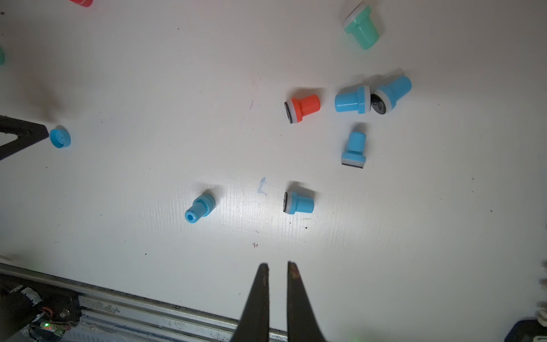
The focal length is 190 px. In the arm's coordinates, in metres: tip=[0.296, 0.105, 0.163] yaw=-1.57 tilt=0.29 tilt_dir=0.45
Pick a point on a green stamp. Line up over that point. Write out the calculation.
Green stamp: at (361, 28)
Spot straight below the gripper: (294, 184)
Offset right in the picture ≈ 0.062 m
Offset up in the picture ≈ 0.156 m
Picture right, in the arm's axes = (cos(yaw), sin(yaw)) = (cos(-1.57), sin(-1.57)) = (0.001, -1.000)
Picture up, in the arm's axes = (-sin(yaw), cos(yaw)) = (1.000, 0.001)
Move = offset right × picture right + offset up × picture up = 0.062 × (0.001, -1.000) + 0.156 × (1.000, 0.001) = (0.156, -0.062) m
Target = tip + move = (0.296, 0.105) + (0.156, -0.062) = (0.452, 0.043) m
Distance to move = √(0.156² + (-0.062)²) = 0.168 m
Already lined up (within 0.02 m)? 0.168 ≥ 0.02, so no
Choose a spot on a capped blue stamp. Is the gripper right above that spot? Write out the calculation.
Capped blue stamp: at (199, 209)
Spot straight below the gripper: (294, 184)
Offset right in the picture ≈ -0.120 m
Offset up in the picture ≈ -0.028 m
Picture right, in the arm's axes = (cos(yaw), sin(yaw)) = (cos(-1.57), sin(-1.57)) = (0.001, -1.000)
Picture up, in the arm's axes = (-sin(yaw), cos(yaw)) = (1.000, 0.001)
Move = offset right × picture right + offset up × picture up = -0.120 × (0.001, -1.000) + (-0.028) × (1.000, 0.001) = (-0.028, 0.120) m
Target = tip + move = (0.296, 0.105) + (-0.028, 0.120) = (0.268, 0.225) m
Distance to move = √((-0.028)² + 0.120²) = 0.123 m
Lined up (within 0.02 m)? 0.123 ≥ 0.02, so no
